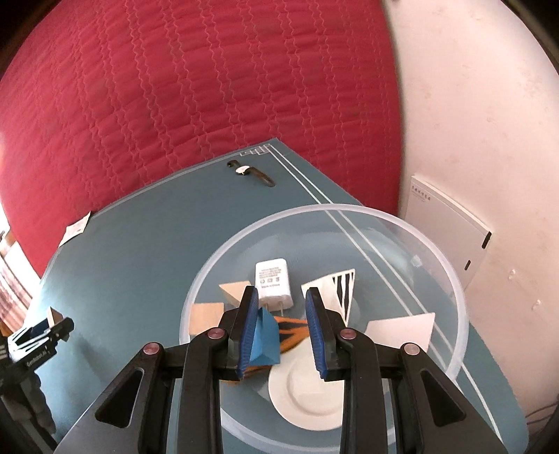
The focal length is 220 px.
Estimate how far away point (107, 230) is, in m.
0.39
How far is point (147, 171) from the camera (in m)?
0.51
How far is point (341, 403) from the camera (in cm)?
9.7
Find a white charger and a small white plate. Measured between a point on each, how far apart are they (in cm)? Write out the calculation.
White charger: pixel (274, 283), depth: about 17.7 cm
Small white plate: pixel (304, 395), depth: about 10.5 cm
Offset across the image: about 6.1 cm
Depth offset = 17.7 - 10.5 = 7.2 cm
Distance = sqrt(offset across the image^2 + depth offset^2) = sqrt(6.1^2 + 7.2^2) = 9.4 cm
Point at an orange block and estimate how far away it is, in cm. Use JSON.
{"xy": [290, 332], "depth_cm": 13.0}
